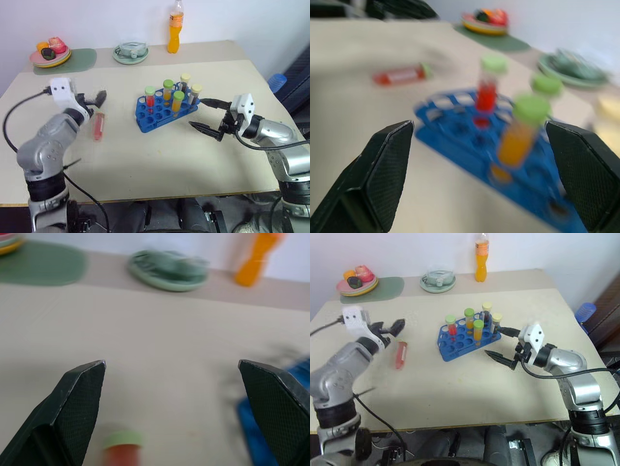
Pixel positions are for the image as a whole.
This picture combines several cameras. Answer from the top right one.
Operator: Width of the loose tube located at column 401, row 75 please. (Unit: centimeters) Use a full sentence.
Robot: The width across the loose tube located at column 401, row 75 works out to 3.2 centimeters.
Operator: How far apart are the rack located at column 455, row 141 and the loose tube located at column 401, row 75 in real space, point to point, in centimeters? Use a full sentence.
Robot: The estimated distance from the loose tube located at column 401, row 75 to the rack located at column 455, row 141 is 21.9 centimeters.
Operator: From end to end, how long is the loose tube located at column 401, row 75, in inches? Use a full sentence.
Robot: The length of the loose tube located at column 401, row 75 is about 4.2 inches.
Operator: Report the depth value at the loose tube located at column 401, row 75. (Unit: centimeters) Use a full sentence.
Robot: The distance between the lens and the loose tube located at column 401, row 75 is 38.0 centimeters.
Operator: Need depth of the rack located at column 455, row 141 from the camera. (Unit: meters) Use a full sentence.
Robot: The rack located at column 455, row 141 sits 0.229 meters from the camera.
